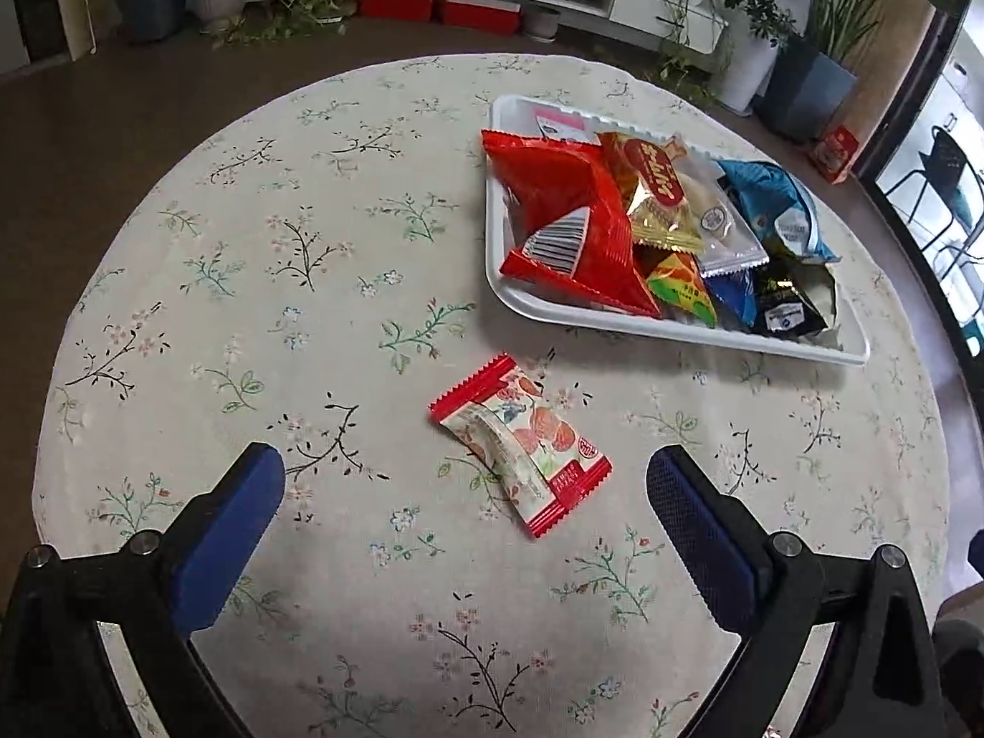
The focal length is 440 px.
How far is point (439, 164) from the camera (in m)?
0.280
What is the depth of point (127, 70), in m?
1.333
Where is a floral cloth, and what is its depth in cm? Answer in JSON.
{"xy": [292, 292], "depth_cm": 20.7}
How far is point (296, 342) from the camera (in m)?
0.192
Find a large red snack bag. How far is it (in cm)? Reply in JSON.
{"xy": [579, 237], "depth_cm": 17.3}
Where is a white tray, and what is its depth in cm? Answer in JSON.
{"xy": [512, 114], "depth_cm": 28.6}
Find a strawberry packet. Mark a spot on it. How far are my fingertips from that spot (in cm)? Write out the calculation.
Where the fingertips would meet: at (463, 439), depth ≈ 13.1 cm
Strawberry packet: at (547, 466), depth ≈ 16.4 cm
Ahead = object depth − fingertip depth = 16.4 − 13.1 = 3.3 cm
Right of the fingertips ≈ 3.3 cm
Down from the fingertips ≈ 2.0 cm
Straight-line distance = √(ahead² + right² + down²) = √(3.3² + 3.3² + 2.0²) = 5.1 cm
